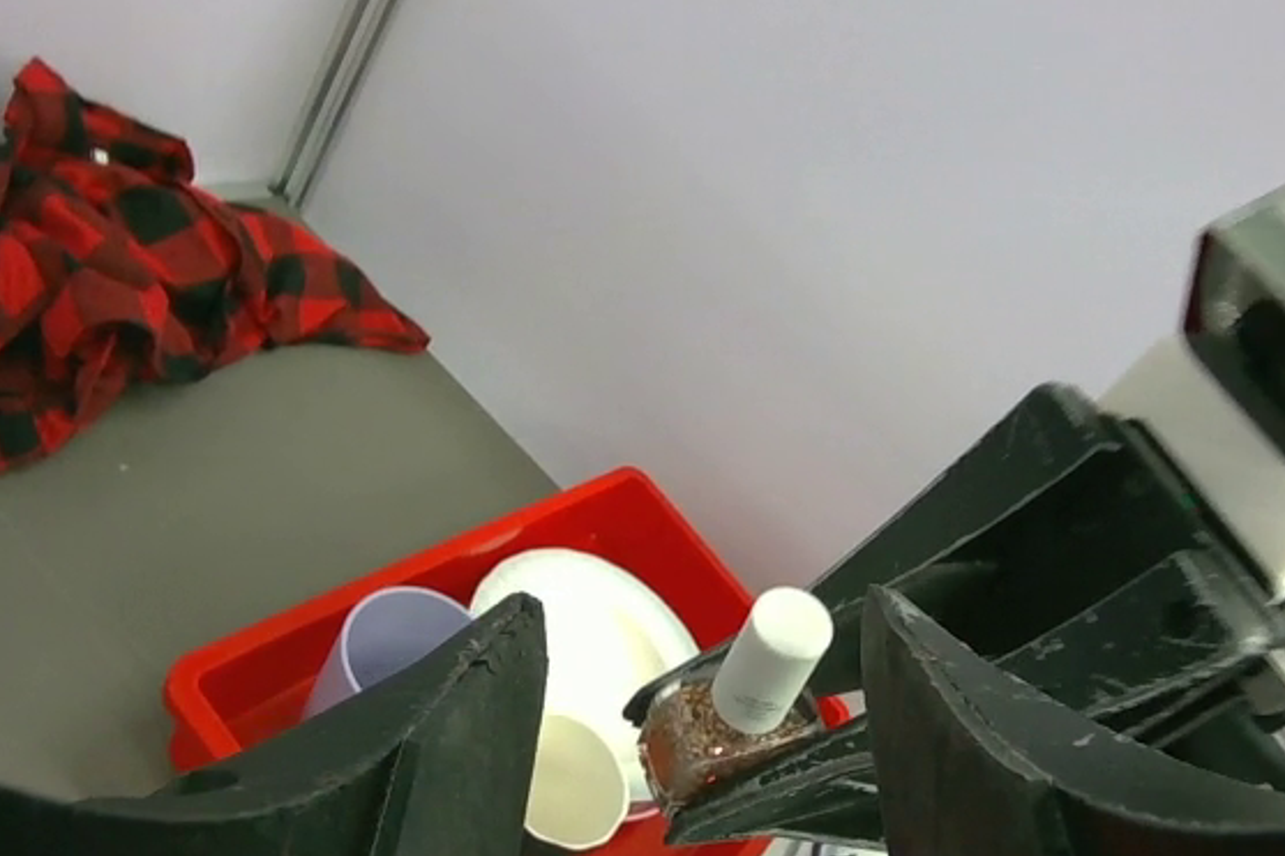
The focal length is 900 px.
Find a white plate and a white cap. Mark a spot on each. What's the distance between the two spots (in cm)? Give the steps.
White plate: at (614, 633), depth ≈ 71.0 cm
White cap: at (783, 642), depth ≈ 16.4 cm
Difference in the image plane ≈ 11.4 cm
Depth difference = 71.0 − 16.4 = 54.6 cm
Straight-line distance = √(difference in the image plane² + depth difference²) = √(11.4² + 54.6²) = 55.8 cm
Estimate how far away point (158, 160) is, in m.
0.70
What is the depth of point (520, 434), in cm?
86.0
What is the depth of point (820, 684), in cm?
22.8
